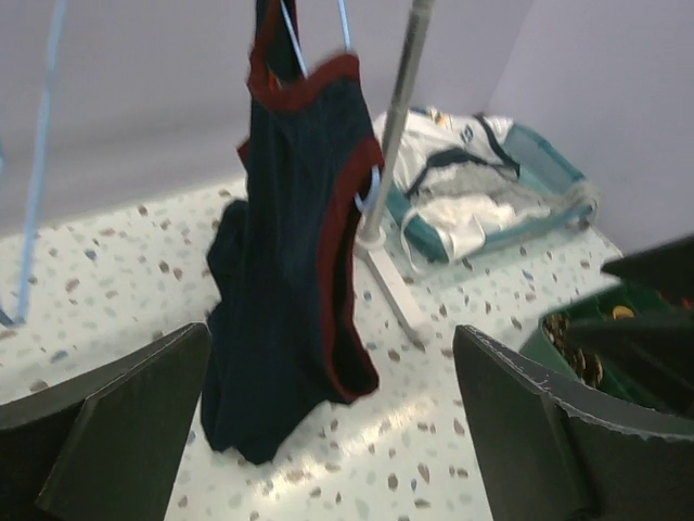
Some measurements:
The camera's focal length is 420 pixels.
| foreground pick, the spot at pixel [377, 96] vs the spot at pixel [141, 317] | spot at pixel [141, 317] |
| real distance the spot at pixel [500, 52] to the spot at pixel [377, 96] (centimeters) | 30.2 |
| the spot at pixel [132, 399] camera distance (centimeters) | 9.5 |
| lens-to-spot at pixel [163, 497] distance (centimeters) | 11.2 |
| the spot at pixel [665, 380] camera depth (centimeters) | 25.0 |
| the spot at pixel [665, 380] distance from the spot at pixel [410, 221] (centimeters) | 40.8 |
